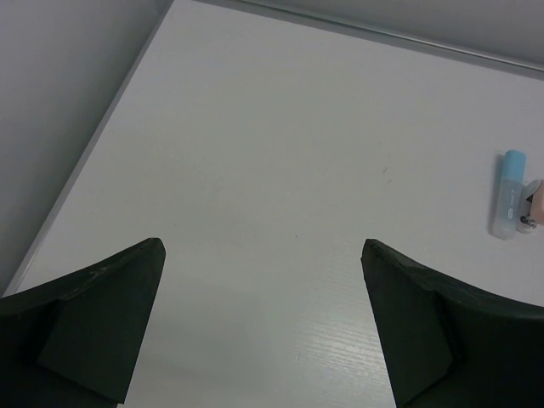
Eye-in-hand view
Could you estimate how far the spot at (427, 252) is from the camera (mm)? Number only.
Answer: 366
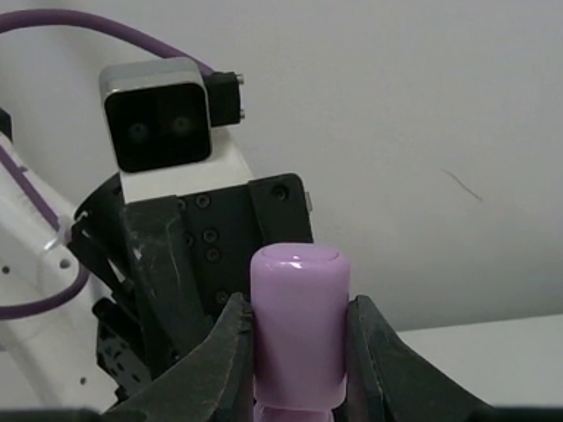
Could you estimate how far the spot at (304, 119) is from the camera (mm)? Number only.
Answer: 768
